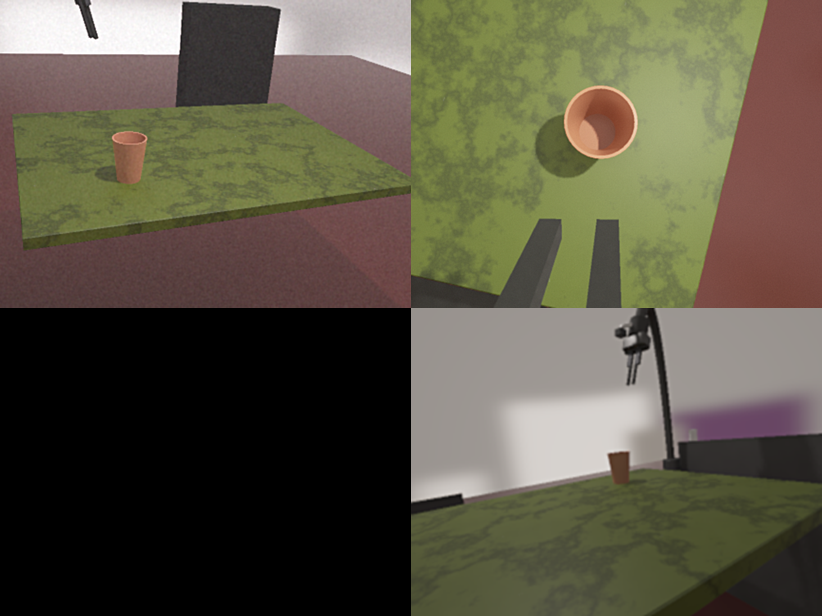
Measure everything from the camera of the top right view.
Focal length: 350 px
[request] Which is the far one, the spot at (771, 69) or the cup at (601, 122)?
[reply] The spot at (771, 69).
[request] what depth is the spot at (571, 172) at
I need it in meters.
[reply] Around 0.494 meters.
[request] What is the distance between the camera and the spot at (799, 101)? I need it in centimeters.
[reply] Around 121.6 centimeters.
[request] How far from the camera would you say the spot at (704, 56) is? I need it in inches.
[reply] Around 20.5 inches.
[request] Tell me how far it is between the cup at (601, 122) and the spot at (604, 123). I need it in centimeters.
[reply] Around 0.6 centimeters.
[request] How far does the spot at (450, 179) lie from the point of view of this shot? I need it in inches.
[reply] Around 18.8 inches.
